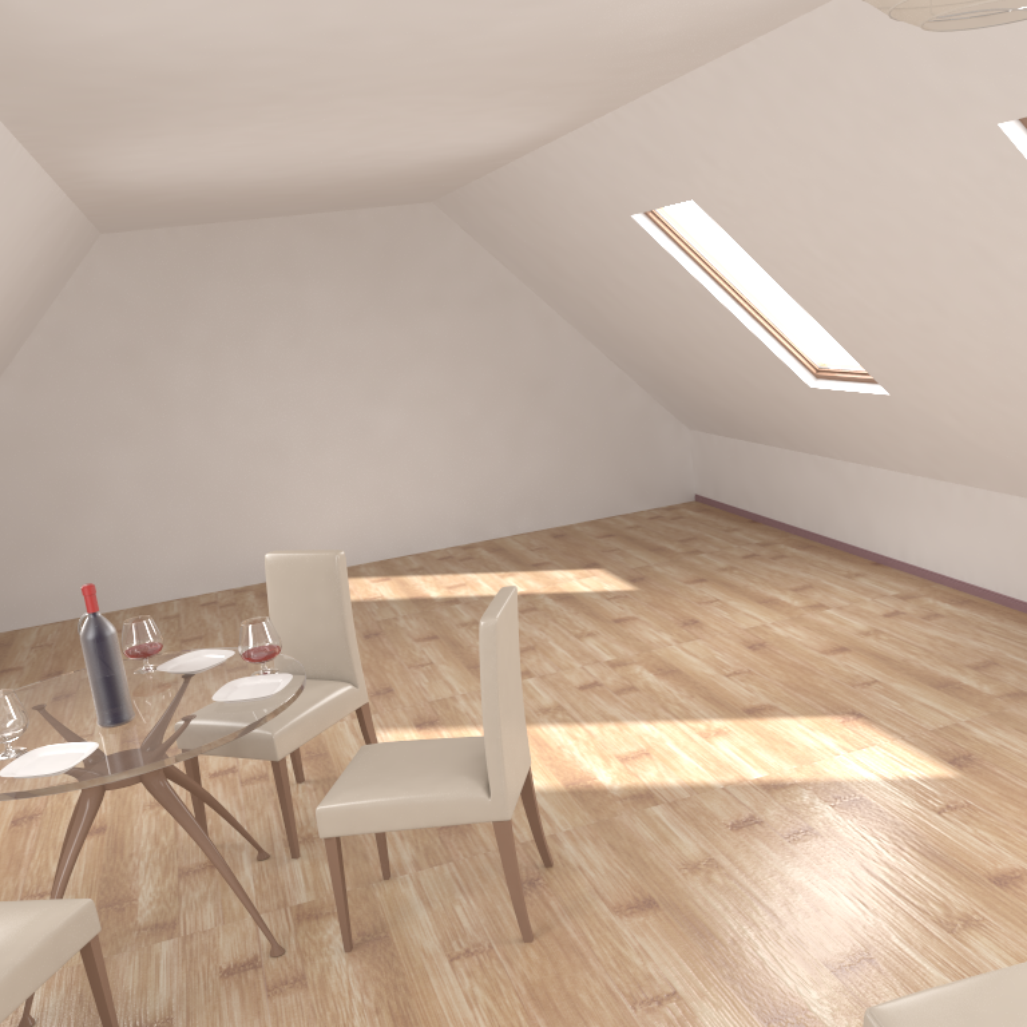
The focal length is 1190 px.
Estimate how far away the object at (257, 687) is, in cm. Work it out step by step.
Edges: (215, 692), (291, 681)
Real size ≈ 24.2 cm
Apparent size = √((291 - 215)² + (692 - 681)²) = 77 px
Distance = focal length × real size / apparent size = 1190 × 24.2 / 77 = 374.0 cm
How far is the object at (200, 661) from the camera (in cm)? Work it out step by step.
Edges: (158, 671), (233, 650)
Real size ≈ 27.1 cm
Apparent size = √((233 - 158)² + (671 - 650)²) = 78 px
Distance = focal length × real size / apparent size = 1190 × 27.1 / 78 = 413.4 cm
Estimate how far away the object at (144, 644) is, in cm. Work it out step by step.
Edges: (142, 614), (142, 672)
Real size ≈ 19.9 cm
Apparent size = 672 - 614 = 58 px
Distance = focal length × real size / apparent size = 1190 × 19.9 / 58 = 408.3 cm
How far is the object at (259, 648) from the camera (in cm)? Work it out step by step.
Edges: (262, 616), (262, 674)
Real size ≈ 18.9 cm
Apparent size = 674 - 616 = 58 px
Distance = focal length × real size / apparent size = 1190 × 18.9 / 58 = 387.8 cm
